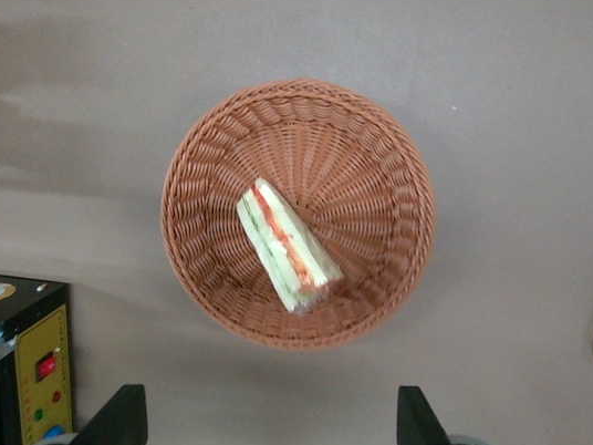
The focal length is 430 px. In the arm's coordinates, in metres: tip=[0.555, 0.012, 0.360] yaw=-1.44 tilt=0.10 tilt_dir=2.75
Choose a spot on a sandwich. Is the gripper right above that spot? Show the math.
Sandwich: pixel (288, 248)
Going straight down, the gripper lands at: (306, 239)
Gap right in the image ≈ -0.018 m
Gap up in the image ≈ -0.007 m
Image right, in the arm's axes = (cos(yaw), sin(yaw)) = (cos(-1.44), sin(-1.44)) = (0.130, -0.991)
Image up, in the arm's axes = (-sin(yaw), cos(yaw)) = (0.991, 0.130)
Move = gap right · image right + gap up · image up = -0.018 · (0.130, -0.991) + (-0.007) · (0.991, 0.130) = (-0.009, 0.017) m
Goal = tip + move = (0.555, 0.012) + (-0.009, 0.017) = (0.546, 0.029) m
Distance to move = √((-0.009)² + 0.017²) = 0.019 m
Lined up (within 0.02 m)? 0.019 < 0.02, so yes
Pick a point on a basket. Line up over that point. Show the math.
Basket: pixel (195, 149)
Going straight down, the gripper lands at: (306, 239)
Gap right in the image ≈ -0.117 m
Gap up in the image ≈ 0.088 m
Image right, in the arm's axes = (cos(yaw), sin(yaw)) = (cos(-1.44), sin(-1.44)) = (0.130, -0.991)
Image up, in the arm's axes = (-sin(yaw), cos(yaw)) = (0.991, 0.130)
Move = gap right · image right + gap up · image up = -0.117 · (0.130, -0.991) + 0.088 · (0.991, 0.130) = (0.072, 0.127) m
Goal = tip + move = (0.555, 0.012) + (0.072, 0.127) = (0.627, 0.139) m
Distance to move = √(0.072² + 0.127²) = 0.146 m
Lined up already (within 0.02 m)? 0.146 ≥ 0.02, so no
